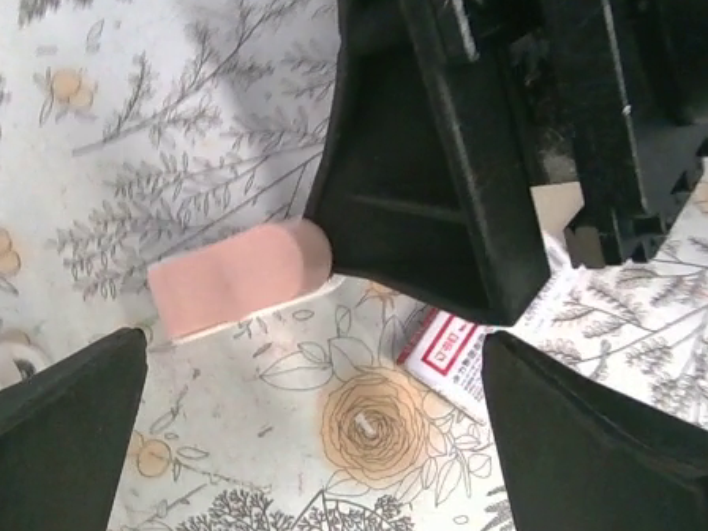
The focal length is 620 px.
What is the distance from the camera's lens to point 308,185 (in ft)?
0.739

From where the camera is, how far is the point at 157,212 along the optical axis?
0.215 m

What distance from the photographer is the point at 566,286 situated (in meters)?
0.222

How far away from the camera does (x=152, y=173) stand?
216 mm

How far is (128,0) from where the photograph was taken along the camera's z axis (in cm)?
22.0

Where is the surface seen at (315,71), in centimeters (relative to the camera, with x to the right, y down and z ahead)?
(-1.5, -7.2, 23.0)

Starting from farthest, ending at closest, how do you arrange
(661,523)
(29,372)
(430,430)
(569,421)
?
(430,430), (29,372), (569,421), (661,523)

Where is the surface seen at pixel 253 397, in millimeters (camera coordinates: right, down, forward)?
(-35, 46, 215)

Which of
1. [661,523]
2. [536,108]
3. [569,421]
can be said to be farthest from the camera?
[536,108]

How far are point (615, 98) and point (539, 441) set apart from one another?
0.199 ft

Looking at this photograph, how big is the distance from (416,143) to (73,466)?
3.65 inches

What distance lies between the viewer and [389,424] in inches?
8.76

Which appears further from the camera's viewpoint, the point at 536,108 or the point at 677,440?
the point at 536,108

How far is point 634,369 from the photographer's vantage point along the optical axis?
24.1cm

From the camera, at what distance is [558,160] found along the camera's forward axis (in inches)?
4.96

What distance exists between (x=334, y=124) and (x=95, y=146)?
0.369 feet

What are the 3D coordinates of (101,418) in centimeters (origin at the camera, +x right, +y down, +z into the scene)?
(-5.0, 3.0, 11.9)

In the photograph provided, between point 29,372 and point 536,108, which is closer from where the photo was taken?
point 536,108

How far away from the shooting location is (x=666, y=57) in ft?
0.338

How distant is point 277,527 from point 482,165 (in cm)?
15.6

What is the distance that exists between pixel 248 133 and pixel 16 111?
0.082m

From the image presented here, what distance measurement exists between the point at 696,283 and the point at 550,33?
0.607 feet

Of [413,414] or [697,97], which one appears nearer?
[697,97]
